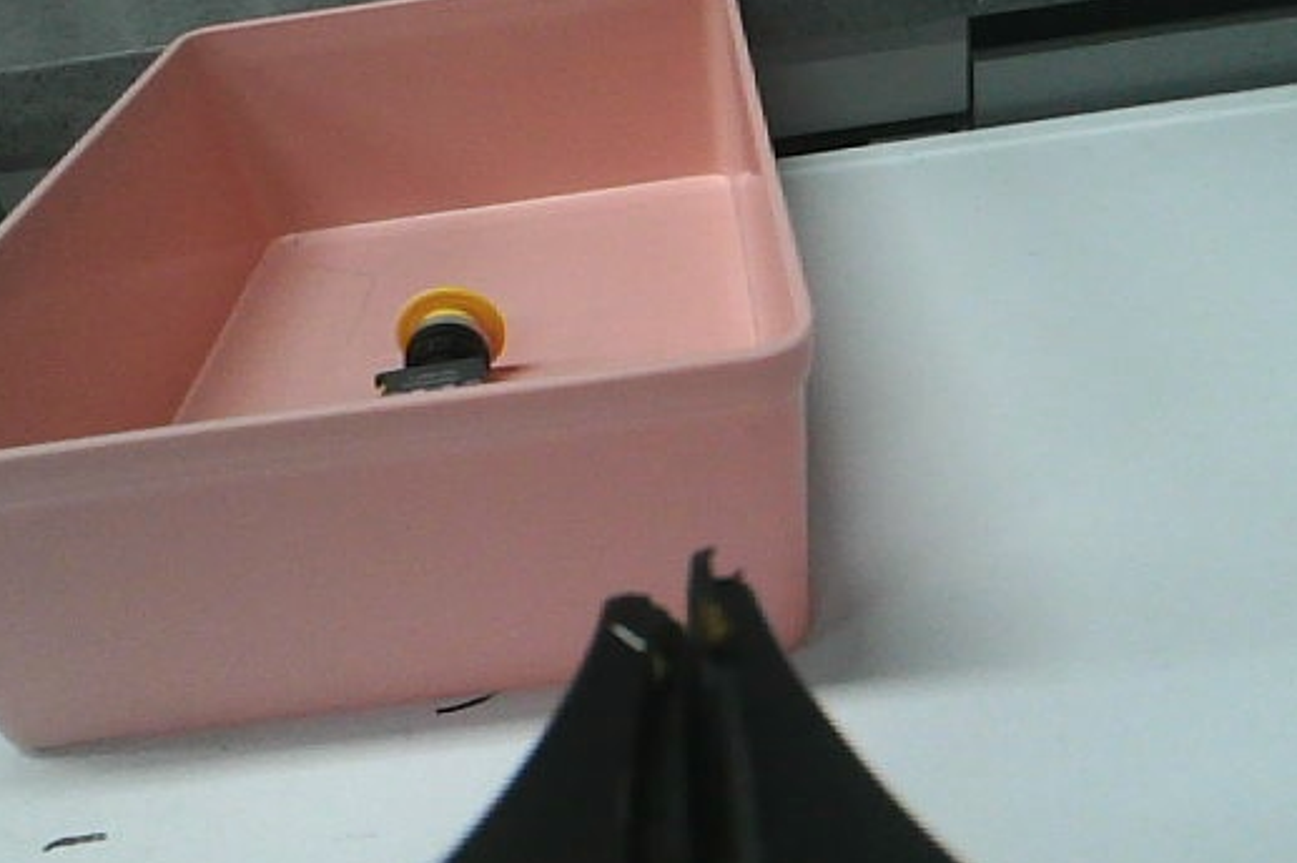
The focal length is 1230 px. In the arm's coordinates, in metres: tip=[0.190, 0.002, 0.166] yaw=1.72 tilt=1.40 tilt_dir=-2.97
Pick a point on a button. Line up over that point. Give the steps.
Button: at (447, 337)
Where the gripper would land: below the image
Gap right in the image ≈ -0.097 m
Gap up in the image ≈ 0.282 m
Image right, in the arm's axes = (cos(yaw), sin(yaw)) = (cos(1.72), sin(1.72)) = (-0.149, 0.989)
Image up, in the arm's axes = (-sin(yaw), cos(yaw)) = (-0.989, -0.149)
Move = gap right · image right + gap up · image up = -0.097 · (-0.149, 0.989) + 0.282 · (-0.989, -0.149) = (-0.264, -0.138) m
Goal = tip + move = (0.190, 0.002) + (-0.264, -0.138) = (-0.074, -0.136) m
Length of the move = √((-0.264)² + (-0.138)²) = 0.298 m
Lined up to begin with (within 0.02 m)? 0.298 ≥ 0.02, so no
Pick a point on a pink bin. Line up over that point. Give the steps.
Pink bin: at (492, 505)
Where the gripper would land: below the image
Gap right in the image ≈ -0.057 m
Gap up in the image ≈ 0.144 m
Image right, in the arm's axes = (cos(yaw), sin(yaw)) = (cos(1.72), sin(1.72)) = (-0.149, 0.989)
Image up, in the arm's axes = (-sin(yaw), cos(yaw)) = (-0.989, -0.149)
Move = gap right · image right + gap up · image up = -0.057 · (-0.149, 0.989) + 0.144 · (-0.989, -0.149) = (-0.134, -0.078) m
Goal = tip + move = (0.190, 0.002) + (-0.134, -0.078) = (0.056, -0.076) m
Length of the move = √((-0.134)² + (-0.078)²) = 0.155 m
Lined up to begin with (within 0.02 m)? 0.155 ≥ 0.02, so no
